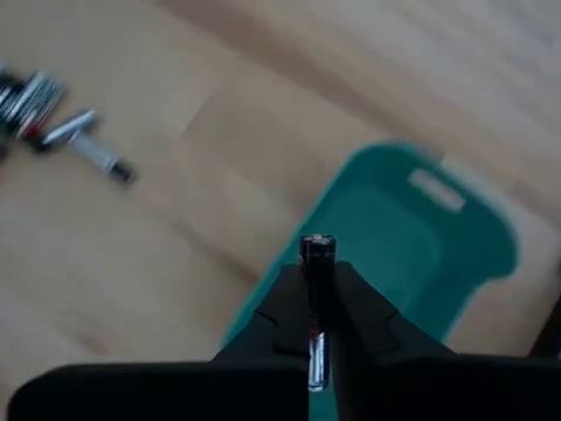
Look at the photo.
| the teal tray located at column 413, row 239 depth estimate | 24.4 centimetres. |
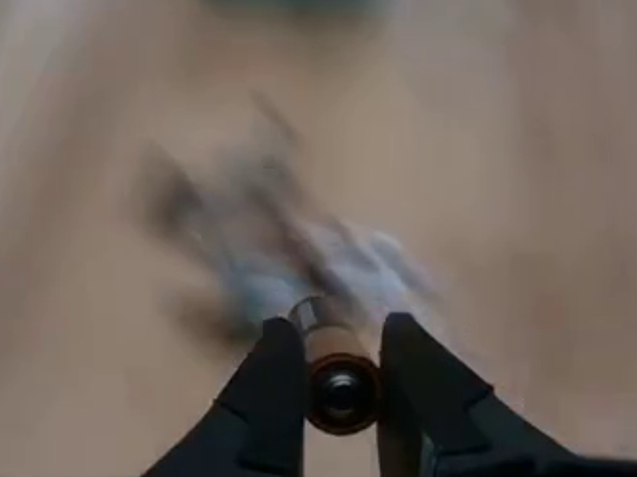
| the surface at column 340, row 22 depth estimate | 43.7 centimetres. |
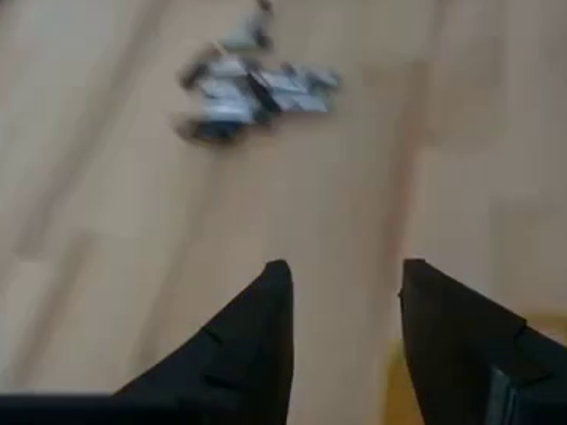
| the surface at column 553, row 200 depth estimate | 26.5 centimetres. |
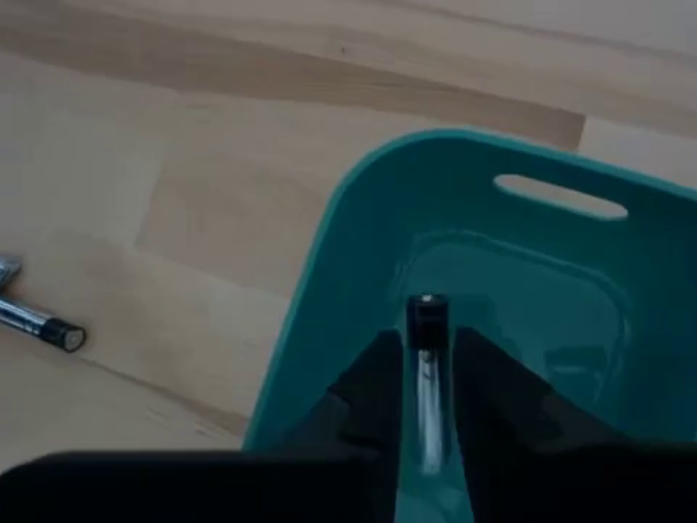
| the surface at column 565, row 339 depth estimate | 14.8 centimetres. |
